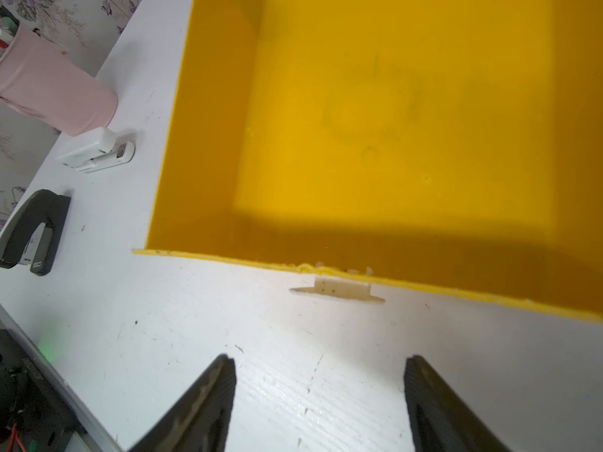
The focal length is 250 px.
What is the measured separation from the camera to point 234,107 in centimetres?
16.8

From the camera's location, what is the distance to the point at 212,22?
0.489 feet

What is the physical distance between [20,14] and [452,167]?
0.678 meters

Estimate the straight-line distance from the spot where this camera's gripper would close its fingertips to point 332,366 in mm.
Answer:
101

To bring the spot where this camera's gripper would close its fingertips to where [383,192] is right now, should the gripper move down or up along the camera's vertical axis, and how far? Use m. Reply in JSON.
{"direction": "up", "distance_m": 0.068}

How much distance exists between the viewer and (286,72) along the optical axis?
0.569ft

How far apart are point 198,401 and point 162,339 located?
0.209 meters

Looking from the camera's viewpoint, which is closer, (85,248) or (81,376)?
(81,376)

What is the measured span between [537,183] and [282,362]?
191 mm

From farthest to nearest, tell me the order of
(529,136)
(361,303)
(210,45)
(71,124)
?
(71,124) > (361,303) > (210,45) > (529,136)

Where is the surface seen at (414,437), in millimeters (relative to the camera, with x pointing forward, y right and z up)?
(83, 38, -66)

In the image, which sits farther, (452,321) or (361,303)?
(361,303)

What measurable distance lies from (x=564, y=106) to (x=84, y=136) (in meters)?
0.461

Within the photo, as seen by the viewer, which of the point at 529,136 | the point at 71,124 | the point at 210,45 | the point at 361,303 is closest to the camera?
the point at 529,136

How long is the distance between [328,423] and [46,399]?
29.3cm

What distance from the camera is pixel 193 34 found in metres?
0.139

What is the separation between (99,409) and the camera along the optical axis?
9.89 inches

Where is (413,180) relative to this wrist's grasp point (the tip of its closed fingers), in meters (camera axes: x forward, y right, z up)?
(0.039, 0.056, 0.073)

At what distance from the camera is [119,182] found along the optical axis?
1.147 ft

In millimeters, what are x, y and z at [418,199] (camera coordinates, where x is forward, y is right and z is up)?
(132, 63, 13)

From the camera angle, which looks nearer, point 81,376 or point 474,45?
point 474,45

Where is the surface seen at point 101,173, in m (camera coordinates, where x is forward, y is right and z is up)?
(0.372, -0.282, 0.069)

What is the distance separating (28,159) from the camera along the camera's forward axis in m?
0.477

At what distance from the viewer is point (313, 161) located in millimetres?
157

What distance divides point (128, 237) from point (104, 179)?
11.3cm

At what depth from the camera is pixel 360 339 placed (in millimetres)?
182

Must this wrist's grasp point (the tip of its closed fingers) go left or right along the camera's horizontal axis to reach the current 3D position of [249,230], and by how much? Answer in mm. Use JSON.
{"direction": "left", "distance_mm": 39}
